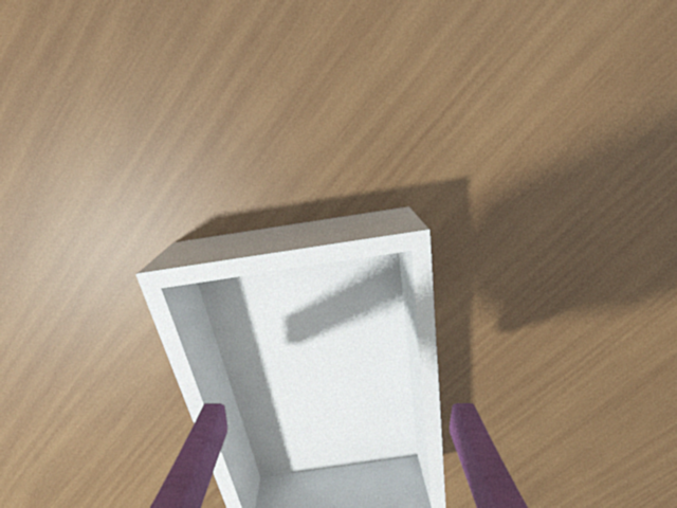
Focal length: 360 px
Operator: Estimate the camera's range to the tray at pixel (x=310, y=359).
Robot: Maybe 0.158 m.
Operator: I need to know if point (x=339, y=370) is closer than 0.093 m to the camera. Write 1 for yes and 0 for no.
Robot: 0
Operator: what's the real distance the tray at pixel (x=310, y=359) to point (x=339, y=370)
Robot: Approximately 0.014 m.
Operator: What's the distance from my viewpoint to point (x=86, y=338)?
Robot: 0.153 m from the camera.
